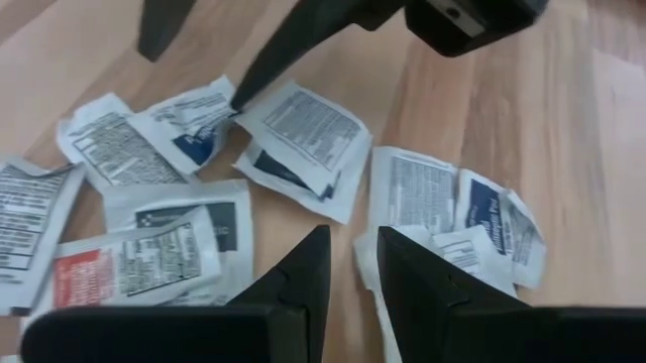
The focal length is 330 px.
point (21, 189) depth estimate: 12 centimetres
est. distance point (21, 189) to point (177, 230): 6 centimetres
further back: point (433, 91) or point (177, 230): Point (433, 91)
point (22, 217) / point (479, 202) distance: 18 centimetres
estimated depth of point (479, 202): 15 centimetres
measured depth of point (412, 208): 14 centimetres
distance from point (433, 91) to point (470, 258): 10 centimetres
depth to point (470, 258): 13 centimetres
